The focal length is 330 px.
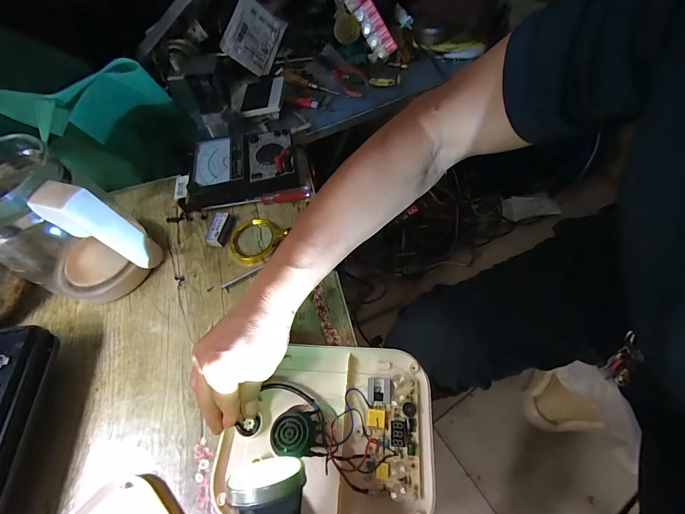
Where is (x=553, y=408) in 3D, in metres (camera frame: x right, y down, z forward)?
(0.440, 0.314, 0.698)

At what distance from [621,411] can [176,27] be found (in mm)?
1073

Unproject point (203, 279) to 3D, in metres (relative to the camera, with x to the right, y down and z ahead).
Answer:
(-0.195, 0.032, 0.478)

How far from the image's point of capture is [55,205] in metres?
0.32

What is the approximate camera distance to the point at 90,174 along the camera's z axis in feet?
1.75

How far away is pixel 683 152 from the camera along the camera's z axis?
205mm

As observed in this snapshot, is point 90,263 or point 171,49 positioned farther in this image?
point 171,49

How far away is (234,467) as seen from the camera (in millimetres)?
360

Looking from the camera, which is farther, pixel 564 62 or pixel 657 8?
pixel 564 62

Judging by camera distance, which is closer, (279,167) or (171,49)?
(279,167)

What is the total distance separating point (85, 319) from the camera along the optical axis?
467mm

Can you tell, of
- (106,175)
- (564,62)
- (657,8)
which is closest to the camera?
(657,8)

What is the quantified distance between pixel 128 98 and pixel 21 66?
8.83 inches

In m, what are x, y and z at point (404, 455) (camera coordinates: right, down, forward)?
(0.062, 0.196, 0.336)

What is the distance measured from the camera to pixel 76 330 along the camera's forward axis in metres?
0.46

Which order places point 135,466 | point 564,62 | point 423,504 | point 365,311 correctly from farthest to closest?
1. point 365,311
2. point 135,466
3. point 423,504
4. point 564,62

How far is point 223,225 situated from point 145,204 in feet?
0.57

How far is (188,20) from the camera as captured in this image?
0.72 meters

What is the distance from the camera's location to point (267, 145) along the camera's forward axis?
1.795 feet

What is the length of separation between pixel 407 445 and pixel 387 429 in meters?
0.03

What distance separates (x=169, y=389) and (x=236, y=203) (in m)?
0.27

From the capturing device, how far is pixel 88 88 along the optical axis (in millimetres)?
429

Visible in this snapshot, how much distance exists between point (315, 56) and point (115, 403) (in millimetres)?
753
